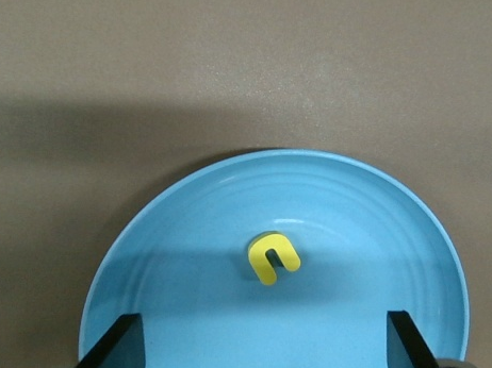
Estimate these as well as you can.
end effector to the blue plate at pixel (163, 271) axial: 4.5 cm
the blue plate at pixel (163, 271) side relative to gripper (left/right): left
